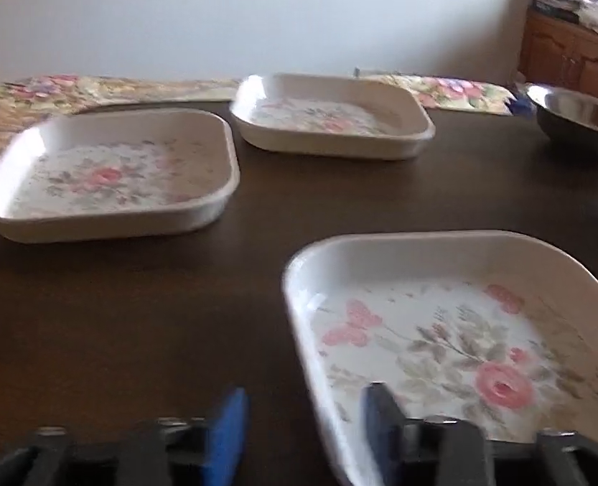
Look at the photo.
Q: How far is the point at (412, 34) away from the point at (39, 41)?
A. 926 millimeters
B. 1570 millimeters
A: B
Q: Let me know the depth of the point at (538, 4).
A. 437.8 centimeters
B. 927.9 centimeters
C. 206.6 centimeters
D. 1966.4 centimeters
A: C
